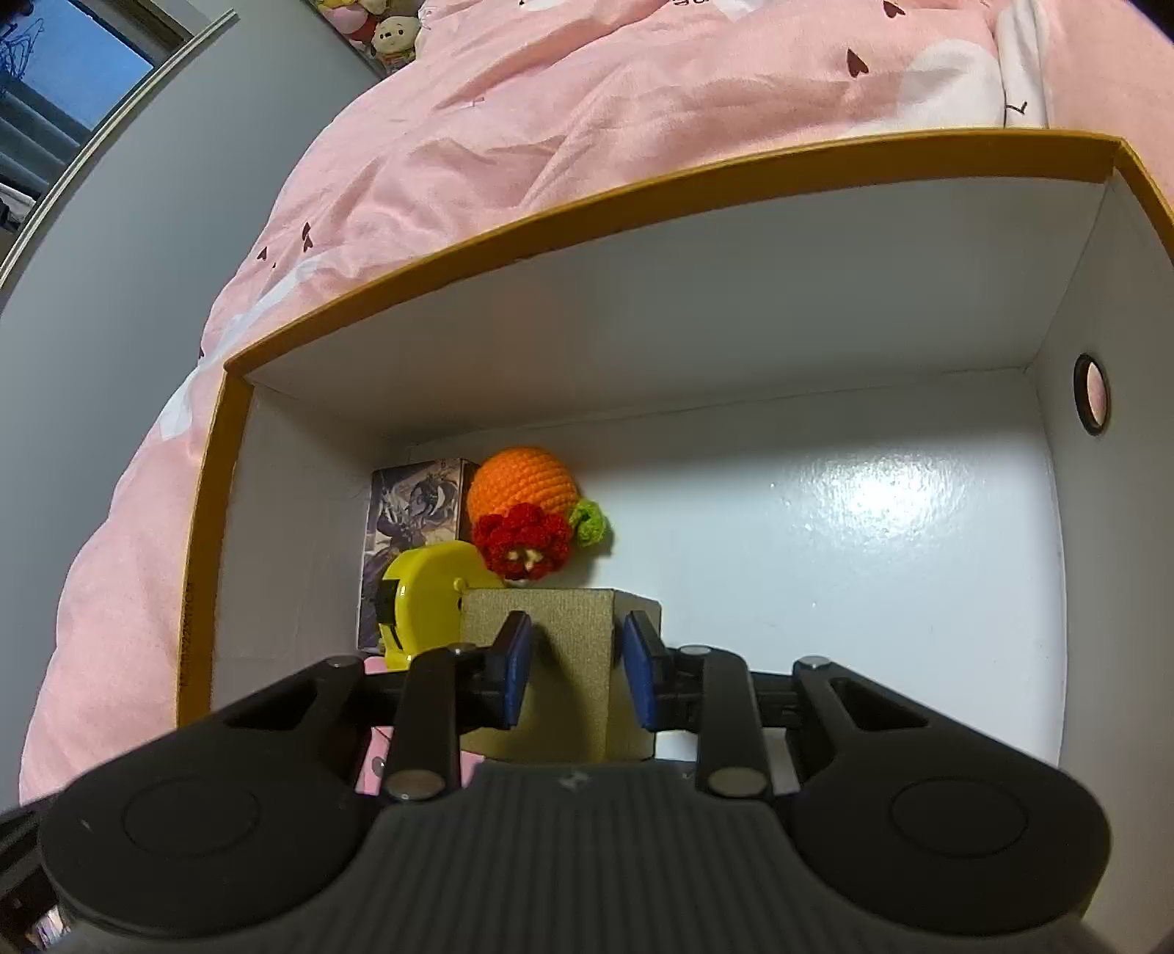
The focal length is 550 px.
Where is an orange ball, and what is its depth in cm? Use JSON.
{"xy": [519, 475], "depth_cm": 19.8}
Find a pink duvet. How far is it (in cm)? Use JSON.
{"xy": [523, 107], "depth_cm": 26.5}
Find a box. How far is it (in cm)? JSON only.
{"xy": [805, 369], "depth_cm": 17.6}
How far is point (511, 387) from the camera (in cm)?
20.7
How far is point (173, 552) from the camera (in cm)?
21.7
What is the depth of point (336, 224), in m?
0.312
